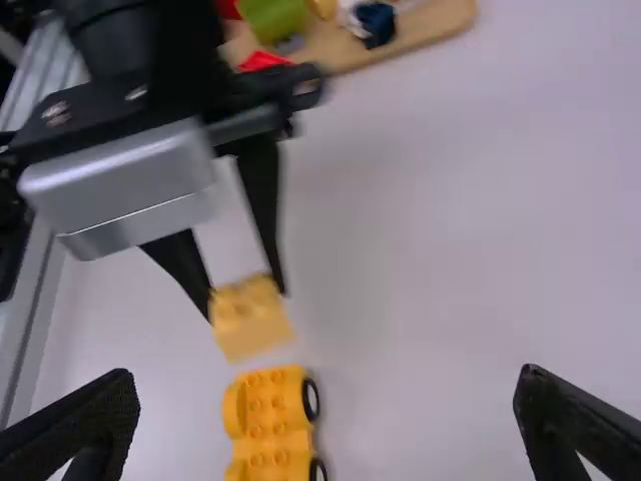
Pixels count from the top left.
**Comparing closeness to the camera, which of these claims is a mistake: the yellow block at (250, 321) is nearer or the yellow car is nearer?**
the yellow car is nearer

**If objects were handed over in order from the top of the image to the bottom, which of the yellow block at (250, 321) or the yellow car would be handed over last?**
the yellow car

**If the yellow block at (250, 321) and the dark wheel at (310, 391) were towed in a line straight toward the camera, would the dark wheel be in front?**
no

